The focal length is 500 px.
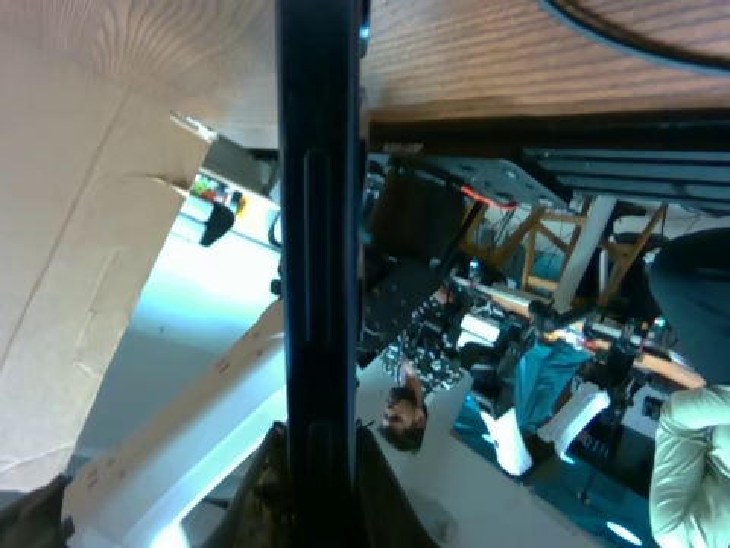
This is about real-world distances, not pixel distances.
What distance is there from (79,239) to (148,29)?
52.3cm

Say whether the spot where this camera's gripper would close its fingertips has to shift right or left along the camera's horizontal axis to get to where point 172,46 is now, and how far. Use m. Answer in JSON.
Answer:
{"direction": "left", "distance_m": 0.169}

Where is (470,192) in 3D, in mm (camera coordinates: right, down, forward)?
(77, -60, 366)

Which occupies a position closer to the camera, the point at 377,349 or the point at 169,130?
the point at 377,349

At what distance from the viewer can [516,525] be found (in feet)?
17.425

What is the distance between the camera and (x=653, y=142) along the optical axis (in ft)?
0.736

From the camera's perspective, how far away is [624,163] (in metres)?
0.246

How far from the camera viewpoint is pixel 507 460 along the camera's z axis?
1341mm

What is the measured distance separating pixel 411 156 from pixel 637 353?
154.6 centimetres

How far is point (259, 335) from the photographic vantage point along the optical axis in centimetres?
33.1

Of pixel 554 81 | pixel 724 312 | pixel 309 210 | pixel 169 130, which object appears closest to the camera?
pixel 309 210

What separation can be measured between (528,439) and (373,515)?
146.4 centimetres

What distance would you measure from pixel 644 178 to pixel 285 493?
0.257 meters

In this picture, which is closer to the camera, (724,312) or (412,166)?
(412,166)

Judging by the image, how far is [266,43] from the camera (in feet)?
1.099

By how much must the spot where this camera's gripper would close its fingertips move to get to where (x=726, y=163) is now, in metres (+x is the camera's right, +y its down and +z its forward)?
(0.154, -0.080, 0.115)

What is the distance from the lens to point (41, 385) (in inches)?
32.83

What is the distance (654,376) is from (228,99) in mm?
1760

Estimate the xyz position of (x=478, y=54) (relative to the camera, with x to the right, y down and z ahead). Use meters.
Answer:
(0.054, -0.105, 0.238)

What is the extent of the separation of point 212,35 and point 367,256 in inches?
8.06

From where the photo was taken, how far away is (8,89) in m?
0.711

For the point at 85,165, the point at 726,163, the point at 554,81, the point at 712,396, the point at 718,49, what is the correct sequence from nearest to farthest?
the point at 718,49 < the point at 726,163 < the point at 554,81 < the point at 85,165 < the point at 712,396

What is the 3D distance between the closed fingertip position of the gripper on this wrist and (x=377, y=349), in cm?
26.1

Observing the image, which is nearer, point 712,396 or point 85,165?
point 85,165

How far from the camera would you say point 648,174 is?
9.62 inches

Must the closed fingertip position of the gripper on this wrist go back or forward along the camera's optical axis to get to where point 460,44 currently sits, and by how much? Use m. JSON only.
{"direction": "forward", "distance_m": 0.142}

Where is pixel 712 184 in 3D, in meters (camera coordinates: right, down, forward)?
(0.156, -0.040, 0.229)
